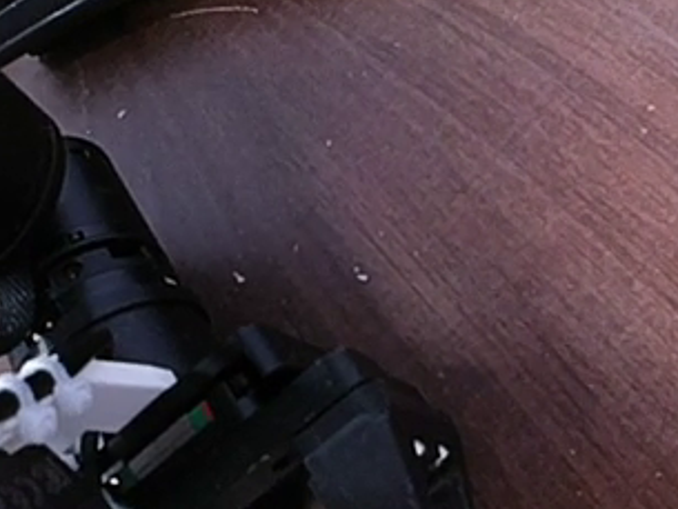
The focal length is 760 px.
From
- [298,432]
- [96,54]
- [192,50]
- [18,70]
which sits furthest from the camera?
[18,70]

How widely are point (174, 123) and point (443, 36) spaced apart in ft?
0.391

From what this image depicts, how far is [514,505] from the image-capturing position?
0.603ft

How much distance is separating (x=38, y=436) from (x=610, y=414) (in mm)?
137

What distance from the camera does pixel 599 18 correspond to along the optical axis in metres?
0.229

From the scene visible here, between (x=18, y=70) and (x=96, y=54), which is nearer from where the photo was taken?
(x=96, y=54)

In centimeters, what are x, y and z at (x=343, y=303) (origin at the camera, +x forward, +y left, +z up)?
(23.4, -0.1, -1.5)

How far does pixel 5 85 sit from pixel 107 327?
6.6 cm

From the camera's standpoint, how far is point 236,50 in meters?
0.308

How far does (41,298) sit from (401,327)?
0.103 m

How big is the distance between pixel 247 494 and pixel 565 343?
0.093m

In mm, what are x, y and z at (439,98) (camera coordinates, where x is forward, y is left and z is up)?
(247, -33, 52)

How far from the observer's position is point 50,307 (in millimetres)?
190

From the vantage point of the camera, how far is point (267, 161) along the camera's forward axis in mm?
273

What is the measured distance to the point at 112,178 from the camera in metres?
0.225

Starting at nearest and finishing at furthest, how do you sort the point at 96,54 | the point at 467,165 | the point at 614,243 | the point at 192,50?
1. the point at 614,243
2. the point at 467,165
3. the point at 192,50
4. the point at 96,54

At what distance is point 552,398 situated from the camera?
7.50 inches

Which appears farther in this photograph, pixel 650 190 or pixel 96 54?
pixel 96 54

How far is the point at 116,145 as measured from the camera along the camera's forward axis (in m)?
0.324

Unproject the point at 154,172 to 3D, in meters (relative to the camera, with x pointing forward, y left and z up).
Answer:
(0.303, 0.075, 0.035)

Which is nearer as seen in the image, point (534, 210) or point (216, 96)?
point (534, 210)

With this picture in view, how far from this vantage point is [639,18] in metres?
0.222

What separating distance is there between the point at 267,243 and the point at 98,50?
0.177m
